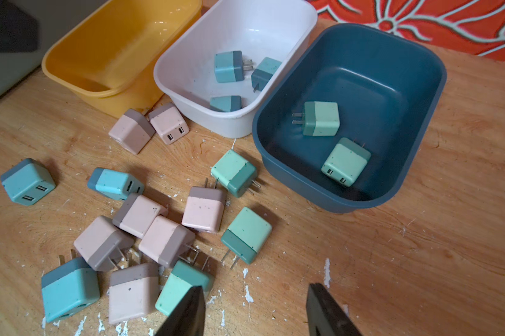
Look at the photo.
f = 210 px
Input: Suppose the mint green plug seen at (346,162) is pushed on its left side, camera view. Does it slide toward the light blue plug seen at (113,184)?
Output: No
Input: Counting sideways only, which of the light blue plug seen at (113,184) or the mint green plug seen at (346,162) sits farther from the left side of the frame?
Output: The mint green plug
